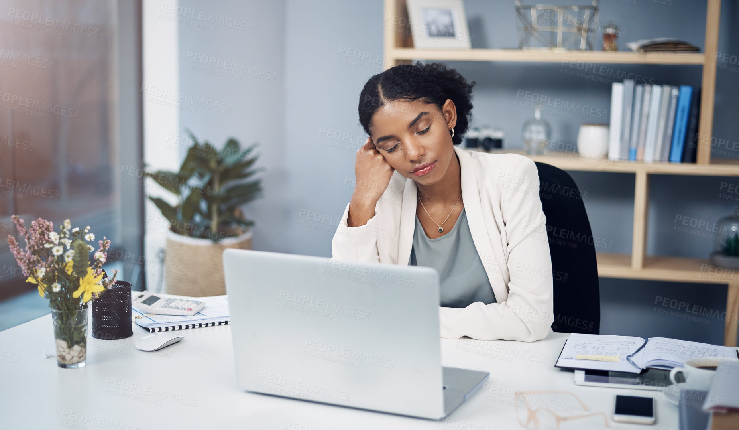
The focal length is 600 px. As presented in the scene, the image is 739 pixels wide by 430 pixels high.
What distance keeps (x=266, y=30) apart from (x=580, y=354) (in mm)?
2366

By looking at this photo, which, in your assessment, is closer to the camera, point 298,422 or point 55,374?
point 298,422

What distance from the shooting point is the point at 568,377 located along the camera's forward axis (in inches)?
42.7

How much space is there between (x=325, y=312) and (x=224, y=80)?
2.44 metres

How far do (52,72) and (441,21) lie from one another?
5.58 ft

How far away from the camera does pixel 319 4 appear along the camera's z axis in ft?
9.50

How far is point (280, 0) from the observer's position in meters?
2.94

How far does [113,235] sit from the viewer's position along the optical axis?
10.3 ft

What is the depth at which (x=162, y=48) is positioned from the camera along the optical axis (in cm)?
317

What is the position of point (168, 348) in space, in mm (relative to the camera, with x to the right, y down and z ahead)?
(-409, 270, 1224)

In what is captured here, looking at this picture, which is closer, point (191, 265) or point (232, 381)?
point (232, 381)

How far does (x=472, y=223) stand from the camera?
154cm

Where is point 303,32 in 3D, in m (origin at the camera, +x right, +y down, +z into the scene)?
(-0.32, -0.89, 2.94)

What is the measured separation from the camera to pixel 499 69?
268 centimetres

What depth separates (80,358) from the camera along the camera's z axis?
1.12m

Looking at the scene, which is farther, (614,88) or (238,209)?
(238,209)

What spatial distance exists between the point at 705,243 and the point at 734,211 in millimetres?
174

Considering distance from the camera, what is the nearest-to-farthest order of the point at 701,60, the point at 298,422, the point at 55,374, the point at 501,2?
the point at 298,422 < the point at 55,374 < the point at 701,60 < the point at 501,2

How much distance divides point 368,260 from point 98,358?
0.67 m

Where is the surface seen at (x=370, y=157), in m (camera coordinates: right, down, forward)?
(0.00, -0.16, 1.64)

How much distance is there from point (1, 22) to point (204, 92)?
3.22 feet

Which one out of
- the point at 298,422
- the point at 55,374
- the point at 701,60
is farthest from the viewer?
the point at 701,60

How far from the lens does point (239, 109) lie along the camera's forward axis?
3.11 meters
